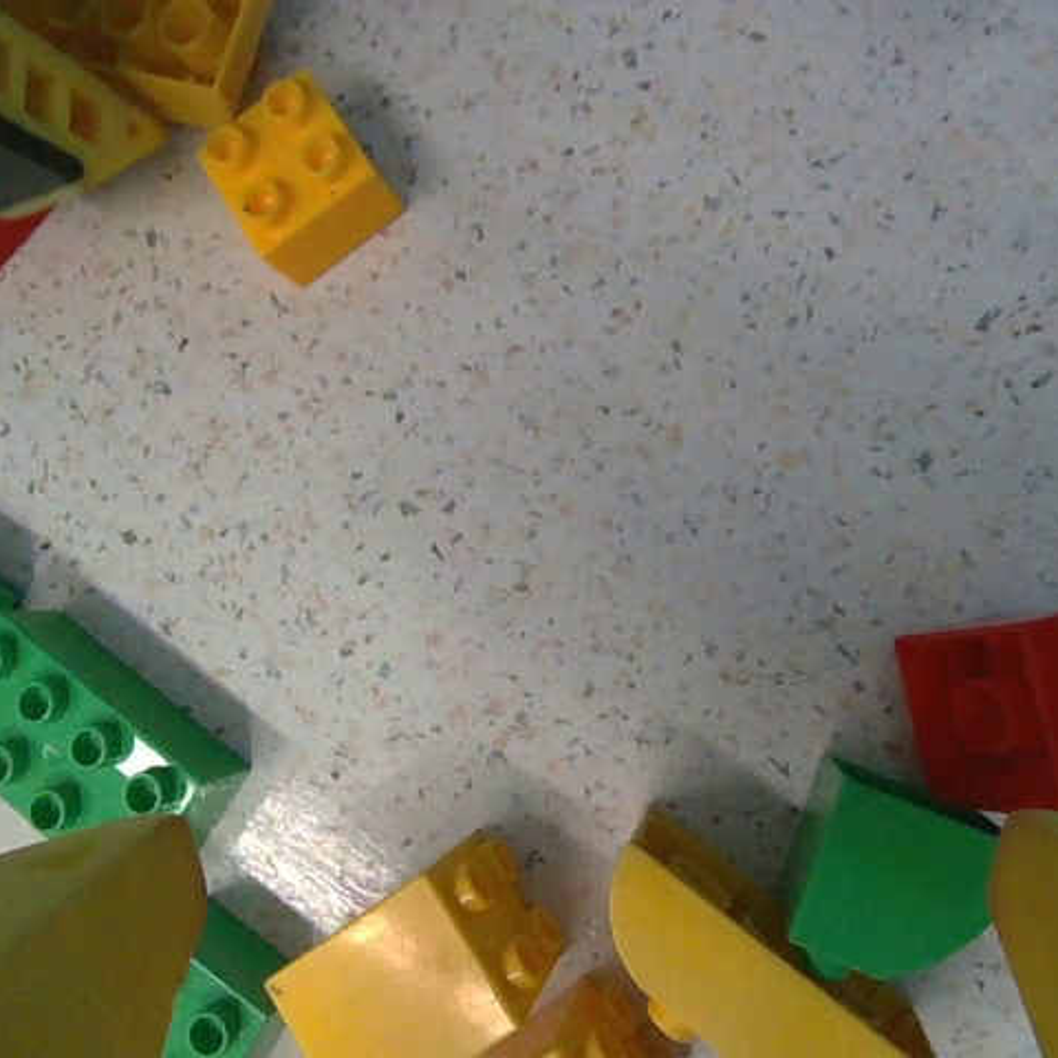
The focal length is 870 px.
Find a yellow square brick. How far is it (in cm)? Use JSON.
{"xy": [305, 197], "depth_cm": 18.4}
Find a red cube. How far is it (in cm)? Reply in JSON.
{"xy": [1021, 706], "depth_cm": 13.9}
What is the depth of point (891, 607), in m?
0.174
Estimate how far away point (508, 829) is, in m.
0.183
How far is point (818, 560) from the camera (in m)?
0.177
